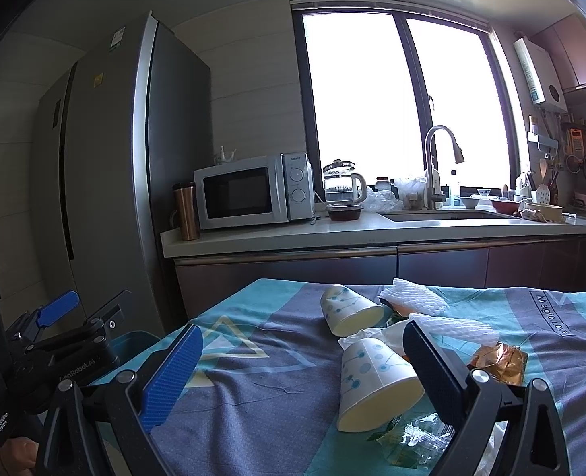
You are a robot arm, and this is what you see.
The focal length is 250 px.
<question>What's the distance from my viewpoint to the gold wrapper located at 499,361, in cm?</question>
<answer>17.0 cm</answer>
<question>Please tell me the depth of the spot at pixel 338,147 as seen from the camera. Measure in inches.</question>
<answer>50.9 in</answer>
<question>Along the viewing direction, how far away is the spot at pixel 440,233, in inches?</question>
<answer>25.2 in</answer>
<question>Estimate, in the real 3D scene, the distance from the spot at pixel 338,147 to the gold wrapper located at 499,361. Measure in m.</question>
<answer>1.290 m</answer>
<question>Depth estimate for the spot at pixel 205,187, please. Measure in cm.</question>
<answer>92.0 cm</answer>
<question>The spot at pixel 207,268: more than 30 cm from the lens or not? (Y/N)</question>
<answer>Y</answer>
